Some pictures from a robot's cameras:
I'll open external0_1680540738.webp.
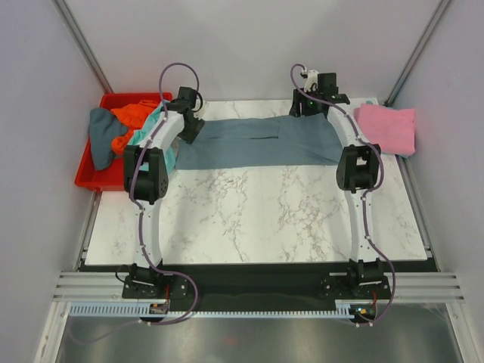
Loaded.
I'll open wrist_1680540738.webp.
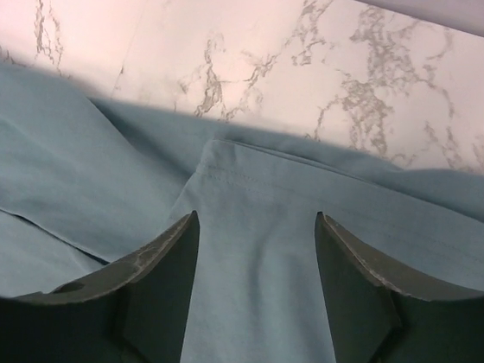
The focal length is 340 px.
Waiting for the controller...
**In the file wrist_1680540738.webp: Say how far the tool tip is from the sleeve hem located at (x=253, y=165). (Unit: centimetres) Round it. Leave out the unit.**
7

